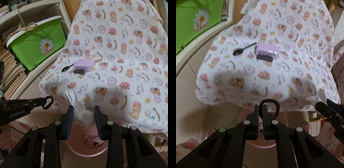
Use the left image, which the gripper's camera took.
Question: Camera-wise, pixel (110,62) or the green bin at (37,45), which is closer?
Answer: Pixel (110,62)

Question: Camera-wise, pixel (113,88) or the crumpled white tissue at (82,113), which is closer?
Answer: The crumpled white tissue at (82,113)

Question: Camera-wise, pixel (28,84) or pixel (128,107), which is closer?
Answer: Pixel (128,107)

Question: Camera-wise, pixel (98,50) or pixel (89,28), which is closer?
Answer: Pixel (89,28)

